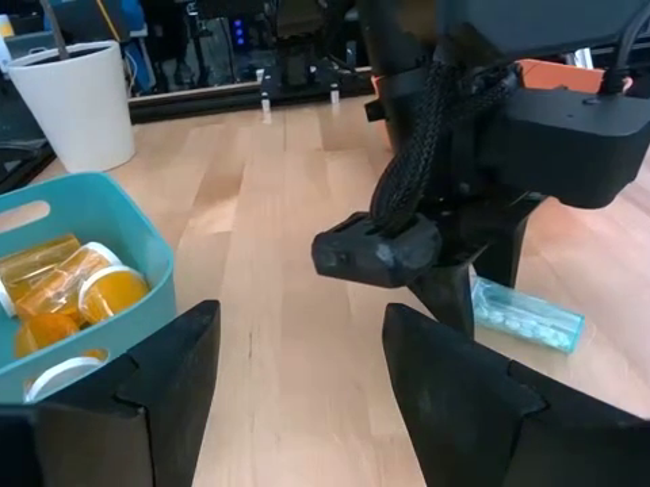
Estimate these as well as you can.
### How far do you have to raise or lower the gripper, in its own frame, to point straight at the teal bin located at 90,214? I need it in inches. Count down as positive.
1.7

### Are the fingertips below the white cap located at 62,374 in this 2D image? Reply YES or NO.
NO

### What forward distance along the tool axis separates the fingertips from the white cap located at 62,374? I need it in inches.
3.0

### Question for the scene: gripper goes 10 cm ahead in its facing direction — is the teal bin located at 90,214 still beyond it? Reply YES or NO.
YES

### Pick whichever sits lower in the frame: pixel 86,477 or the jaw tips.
pixel 86,477

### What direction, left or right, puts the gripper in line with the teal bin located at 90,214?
left

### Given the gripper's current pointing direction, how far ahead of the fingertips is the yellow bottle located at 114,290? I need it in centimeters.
16.8

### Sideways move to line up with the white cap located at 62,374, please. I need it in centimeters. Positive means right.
-10.5

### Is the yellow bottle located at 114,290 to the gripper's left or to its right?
left

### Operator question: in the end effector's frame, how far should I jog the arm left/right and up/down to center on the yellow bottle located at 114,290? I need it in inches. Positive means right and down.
-4.3, 2.8

